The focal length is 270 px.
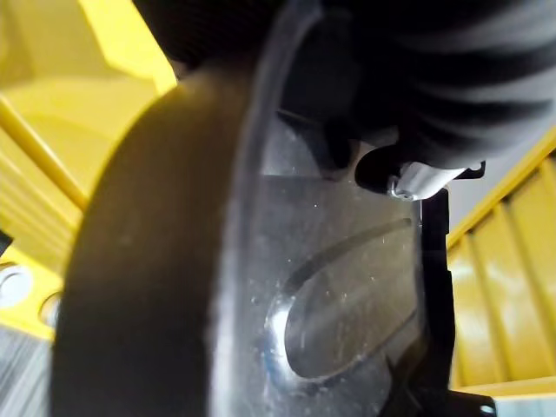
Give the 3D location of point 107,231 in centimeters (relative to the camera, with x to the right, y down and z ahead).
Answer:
(-4.2, 0.2, 6.5)

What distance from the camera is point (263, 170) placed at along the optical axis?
0.076 m

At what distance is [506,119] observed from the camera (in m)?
0.063

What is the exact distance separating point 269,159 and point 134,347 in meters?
0.064

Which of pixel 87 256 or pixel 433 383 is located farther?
pixel 433 383

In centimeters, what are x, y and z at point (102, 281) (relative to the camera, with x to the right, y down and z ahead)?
(-4.2, 1.3, 6.3)

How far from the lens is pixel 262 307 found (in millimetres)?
93

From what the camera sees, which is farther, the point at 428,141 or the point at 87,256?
the point at 428,141

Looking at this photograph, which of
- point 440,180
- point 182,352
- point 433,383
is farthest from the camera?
point 433,383

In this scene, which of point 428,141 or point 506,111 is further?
point 428,141

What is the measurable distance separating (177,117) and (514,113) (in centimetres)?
7.8

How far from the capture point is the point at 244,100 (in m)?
0.060

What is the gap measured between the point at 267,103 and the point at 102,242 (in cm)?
5.1

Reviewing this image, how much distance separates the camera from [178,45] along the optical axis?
64 millimetres

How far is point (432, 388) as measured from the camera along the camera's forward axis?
6.92 inches

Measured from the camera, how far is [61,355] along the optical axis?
62 mm

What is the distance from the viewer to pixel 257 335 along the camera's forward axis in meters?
0.091

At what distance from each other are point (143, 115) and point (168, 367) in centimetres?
6.5

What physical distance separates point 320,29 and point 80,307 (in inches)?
3.40

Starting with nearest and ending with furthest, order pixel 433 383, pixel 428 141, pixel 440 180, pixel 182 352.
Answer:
pixel 182 352
pixel 428 141
pixel 440 180
pixel 433 383

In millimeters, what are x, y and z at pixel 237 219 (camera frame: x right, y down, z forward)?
(-10, -1, 58)

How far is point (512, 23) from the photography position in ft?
0.154
